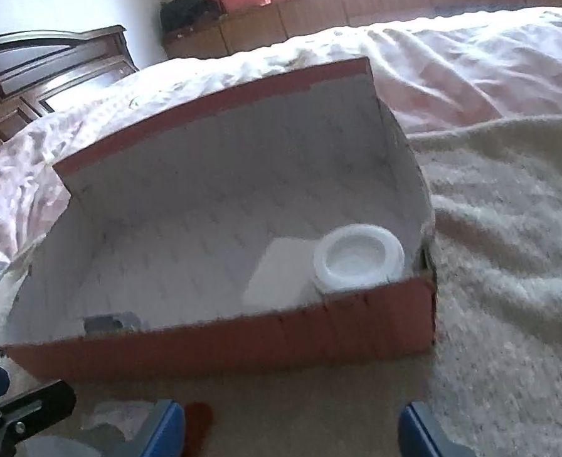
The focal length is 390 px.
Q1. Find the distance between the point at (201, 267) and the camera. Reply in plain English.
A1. Estimated at 258mm.

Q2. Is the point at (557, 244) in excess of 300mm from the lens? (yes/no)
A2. no

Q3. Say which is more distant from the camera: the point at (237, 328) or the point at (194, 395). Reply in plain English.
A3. The point at (194, 395) is deeper.

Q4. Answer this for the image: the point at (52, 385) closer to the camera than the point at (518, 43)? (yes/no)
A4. yes

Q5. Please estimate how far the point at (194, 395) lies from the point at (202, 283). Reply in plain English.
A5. roughly 79mm

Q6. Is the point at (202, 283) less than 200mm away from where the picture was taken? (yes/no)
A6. no

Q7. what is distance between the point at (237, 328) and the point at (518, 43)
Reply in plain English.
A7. Close to 470mm.

